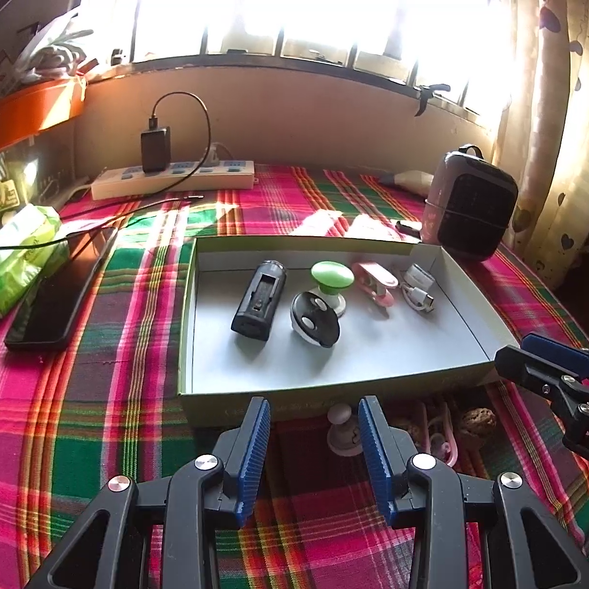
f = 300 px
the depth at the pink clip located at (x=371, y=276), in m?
0.247
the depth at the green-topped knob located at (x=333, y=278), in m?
0.215
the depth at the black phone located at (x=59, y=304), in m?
0.182
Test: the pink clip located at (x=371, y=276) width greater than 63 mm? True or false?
False
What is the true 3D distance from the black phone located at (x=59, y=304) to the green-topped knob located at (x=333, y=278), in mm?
230
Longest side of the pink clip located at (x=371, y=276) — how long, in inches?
1.7
